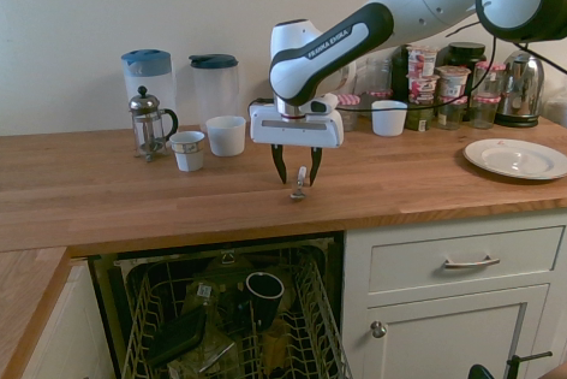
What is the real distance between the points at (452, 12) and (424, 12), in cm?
3.8
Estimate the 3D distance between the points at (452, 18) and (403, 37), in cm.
7.4
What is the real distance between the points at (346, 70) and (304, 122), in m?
0.16
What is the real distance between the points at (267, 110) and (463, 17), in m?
0.45
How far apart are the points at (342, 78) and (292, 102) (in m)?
0.11
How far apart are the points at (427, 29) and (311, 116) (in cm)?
32.1
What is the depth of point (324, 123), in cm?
98.7
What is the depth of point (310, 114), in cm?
97.5
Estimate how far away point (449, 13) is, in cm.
68.4
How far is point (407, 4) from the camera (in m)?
0.70
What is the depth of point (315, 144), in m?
1.01
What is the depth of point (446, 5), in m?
0.67
